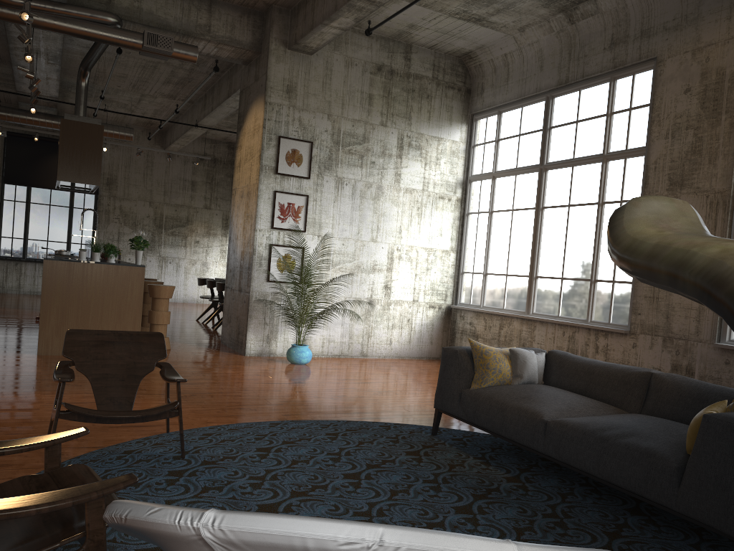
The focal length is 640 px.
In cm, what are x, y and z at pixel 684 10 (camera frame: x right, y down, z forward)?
(373, -335, 746)

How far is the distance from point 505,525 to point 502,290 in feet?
22.3

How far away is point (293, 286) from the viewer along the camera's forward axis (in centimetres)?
993

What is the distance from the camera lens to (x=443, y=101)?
1094 centimetres

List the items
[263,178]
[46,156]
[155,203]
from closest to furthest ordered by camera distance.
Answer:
[263,178]
[46,156]
[155,203]

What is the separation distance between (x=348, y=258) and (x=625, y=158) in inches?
172

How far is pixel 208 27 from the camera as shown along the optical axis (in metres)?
9.42

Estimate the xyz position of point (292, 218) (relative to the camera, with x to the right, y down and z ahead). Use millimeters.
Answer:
(-1148, -1199, 9830)

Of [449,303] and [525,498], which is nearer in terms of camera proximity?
[525,498]

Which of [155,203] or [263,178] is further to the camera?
[155,203]

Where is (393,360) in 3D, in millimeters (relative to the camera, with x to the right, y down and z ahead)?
(449, 1076, 10608)

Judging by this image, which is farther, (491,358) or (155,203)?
(155,203)

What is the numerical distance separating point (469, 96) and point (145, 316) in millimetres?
6770

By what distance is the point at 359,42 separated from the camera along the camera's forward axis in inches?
400

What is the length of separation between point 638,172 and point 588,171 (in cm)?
83

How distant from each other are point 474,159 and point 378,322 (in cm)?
332

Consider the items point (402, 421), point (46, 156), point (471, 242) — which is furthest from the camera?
point (46, 156)

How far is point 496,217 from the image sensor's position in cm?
1047

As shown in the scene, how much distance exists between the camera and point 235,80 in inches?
485

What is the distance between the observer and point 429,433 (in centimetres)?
577

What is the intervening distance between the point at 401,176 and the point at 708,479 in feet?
26.5

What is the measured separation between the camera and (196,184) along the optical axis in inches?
790

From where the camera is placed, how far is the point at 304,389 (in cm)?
741
